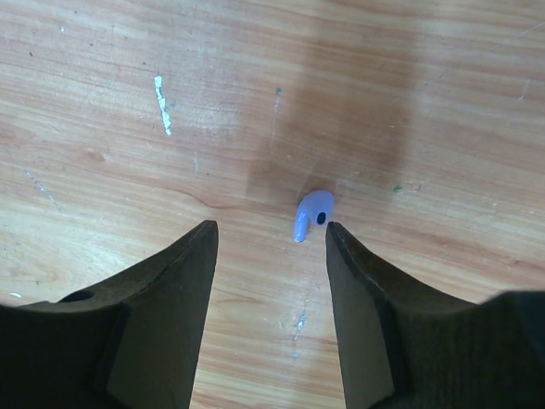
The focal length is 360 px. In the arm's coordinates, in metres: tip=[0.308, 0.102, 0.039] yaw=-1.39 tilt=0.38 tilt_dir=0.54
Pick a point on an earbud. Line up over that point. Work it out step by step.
Earbud: at (314, 209)
Where the gripper would land: (280, 199)
Error right in the picture ≈ 0.017 m
Error up in the picture ≈ 0.000 m
Picture right, in the arm's axes = (cos(yaw), sin(yaw)) = (cos(-1.39), sin(-1.39)) = (0.180, -0.984)
Picture up, in the arm's axes = (-sin(yaw), cos(yaw)) = (0.984, 0.180)
Move = error right * picture right + error up * picture up = 0.017 * (0.180, -0.984) + 0.000 * (0.984, 0.180) = (0.003, -0.017) m
New position = tip + move = (0.308, 0.102) + (0.003, -0.017) = (0.311, 0.085) m
Distance to move = sqrt(0.003^2 + (-0.017)^2) = 0.017 m
Lined up before moving (within 0.02 m)? 0.017 < 0.02, so yes
